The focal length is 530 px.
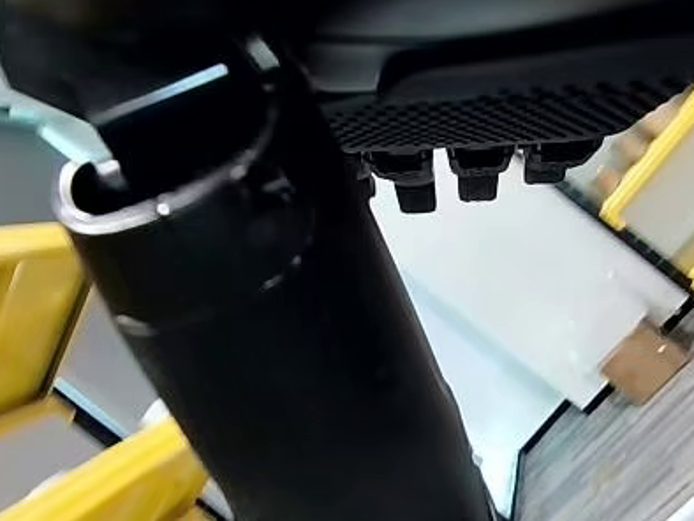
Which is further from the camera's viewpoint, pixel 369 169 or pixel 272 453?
pixel 369 169

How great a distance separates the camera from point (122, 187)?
0.232ft

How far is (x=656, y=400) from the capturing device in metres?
1.556

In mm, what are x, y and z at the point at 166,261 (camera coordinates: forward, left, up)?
(69, 22, 0)

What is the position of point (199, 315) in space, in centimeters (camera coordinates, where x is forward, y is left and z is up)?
(7.1, 1.9, -0.7)

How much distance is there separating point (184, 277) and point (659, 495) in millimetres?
1491

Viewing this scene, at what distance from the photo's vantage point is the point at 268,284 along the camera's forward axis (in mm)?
69

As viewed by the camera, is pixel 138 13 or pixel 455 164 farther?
pixel 455 164

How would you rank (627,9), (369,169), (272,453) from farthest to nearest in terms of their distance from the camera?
(369,169) → (272,453) → (627,9)

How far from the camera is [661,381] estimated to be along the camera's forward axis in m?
1.565

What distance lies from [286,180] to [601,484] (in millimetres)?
1760

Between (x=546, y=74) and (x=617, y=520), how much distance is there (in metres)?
1.562

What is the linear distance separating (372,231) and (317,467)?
0.117 feet

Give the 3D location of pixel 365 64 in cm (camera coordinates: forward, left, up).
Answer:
(6.6, -0.2, 2.2)

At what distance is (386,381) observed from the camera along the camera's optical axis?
0.075 m

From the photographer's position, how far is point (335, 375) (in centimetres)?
7.3

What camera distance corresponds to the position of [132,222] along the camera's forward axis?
6.7 cm

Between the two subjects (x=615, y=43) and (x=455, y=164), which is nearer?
(x=615, y=43)

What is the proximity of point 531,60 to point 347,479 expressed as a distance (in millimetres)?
61

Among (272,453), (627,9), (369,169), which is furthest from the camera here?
(369,169)

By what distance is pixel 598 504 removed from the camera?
1.422m

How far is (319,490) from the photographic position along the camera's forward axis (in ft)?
0.258

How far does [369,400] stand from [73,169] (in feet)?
0.156
